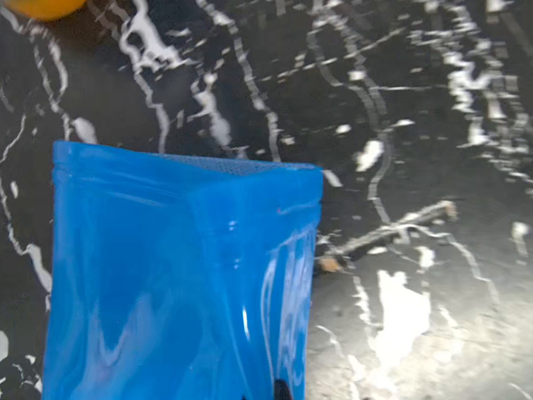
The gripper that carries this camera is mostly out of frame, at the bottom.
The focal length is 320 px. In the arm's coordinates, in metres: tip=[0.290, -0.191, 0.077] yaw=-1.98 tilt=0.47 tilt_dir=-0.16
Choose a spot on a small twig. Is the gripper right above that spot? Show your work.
Small twig: at (391, 230)
Going straight down, the gripper lands at: (284, 321)
Error right in the picture ≈ 0.052 m
Error up in the picture ≈ 0.044 m
Picture right, in the arm's axes = (cos(yaw), sin(yaw)) = (cos(-1.98), sin(-1.98)) = (-0.398, -0.917)
Picture up, in the arm's axes = (-sin(yaw), cos(yaw)) = (0.917, -0.398)
Move = error right × picture right + error up × picture up = 0.052 × (-0.398, -0.917) + 0.044 × (0.917, -0.398) = (0.020, -0.065) m
Target = tip + move = (0.290, -0.191) + (0.020, -0.065) = (0.310, -0.256) m
Distance to move = √(0.020² + (-0.065)²) = 0.068 m
Lined up (within 0.02 m)? 0.068 ≥ 0.02, so no
